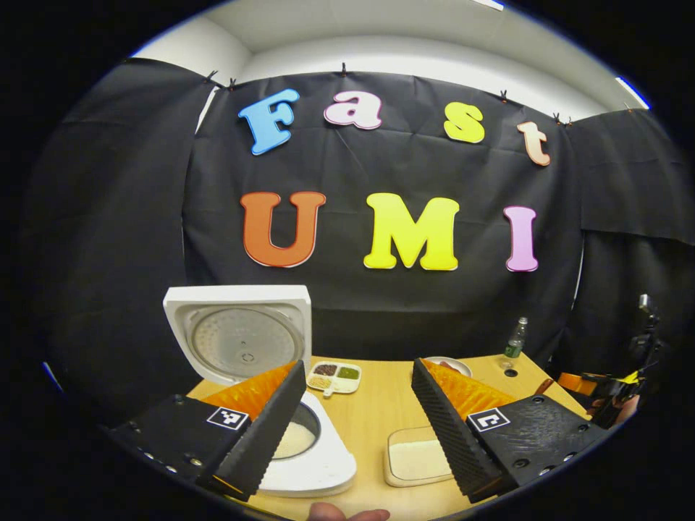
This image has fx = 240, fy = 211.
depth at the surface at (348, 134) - 72.8cm.
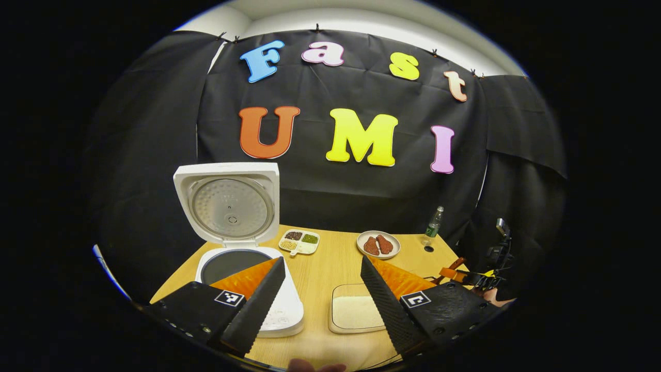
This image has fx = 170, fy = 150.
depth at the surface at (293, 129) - 70.9cm.
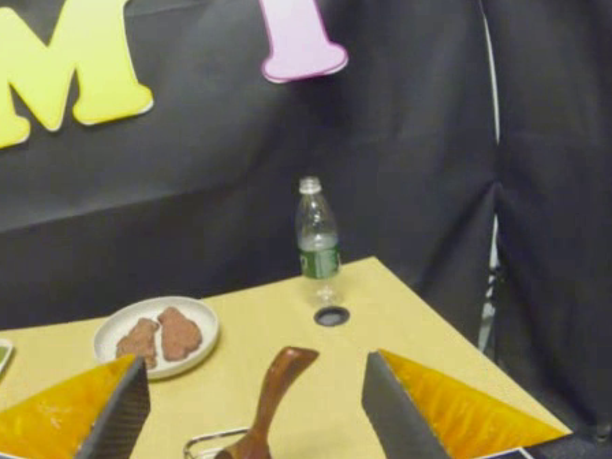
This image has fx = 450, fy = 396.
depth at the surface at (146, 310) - 66.7cm.
